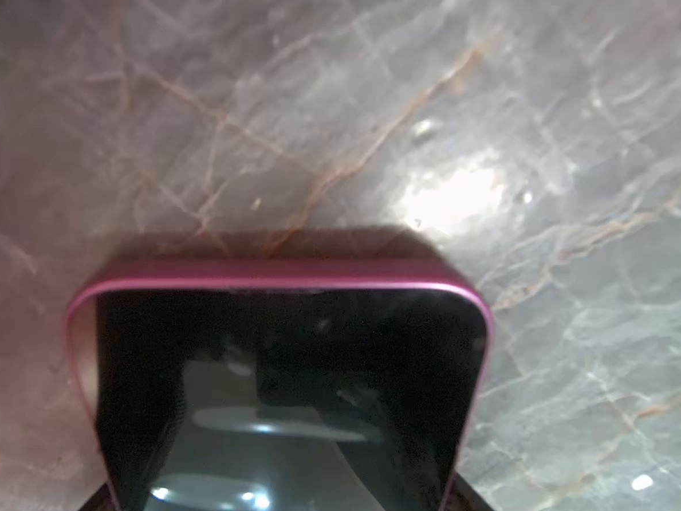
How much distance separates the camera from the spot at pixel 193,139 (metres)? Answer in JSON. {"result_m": 0.058}
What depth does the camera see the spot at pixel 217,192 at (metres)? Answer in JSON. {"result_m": 0.062}
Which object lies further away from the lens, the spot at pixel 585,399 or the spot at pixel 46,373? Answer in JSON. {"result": "spot at pixel 585,399"}
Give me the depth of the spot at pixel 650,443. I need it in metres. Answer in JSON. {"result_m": 0.101}
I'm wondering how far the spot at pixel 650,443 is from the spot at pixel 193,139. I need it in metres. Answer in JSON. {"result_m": 0.118}
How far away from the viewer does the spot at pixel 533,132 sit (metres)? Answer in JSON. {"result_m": 0.066}
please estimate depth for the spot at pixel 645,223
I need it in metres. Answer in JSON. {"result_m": 0.076}
